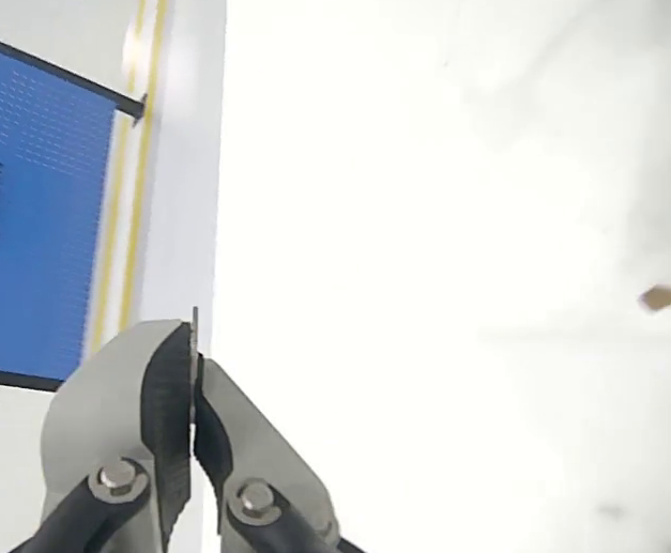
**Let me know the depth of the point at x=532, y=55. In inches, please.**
13.3 inches from the camera.

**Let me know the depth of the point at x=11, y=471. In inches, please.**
66.9 inches from the camera.

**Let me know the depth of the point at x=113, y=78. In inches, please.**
99.2 inches from the camera.

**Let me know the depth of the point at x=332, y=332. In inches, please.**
15.1 inches from the camera.

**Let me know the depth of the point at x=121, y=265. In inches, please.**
89.1 inches from the camera.

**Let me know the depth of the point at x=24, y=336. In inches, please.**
73.8 inches from the camera.

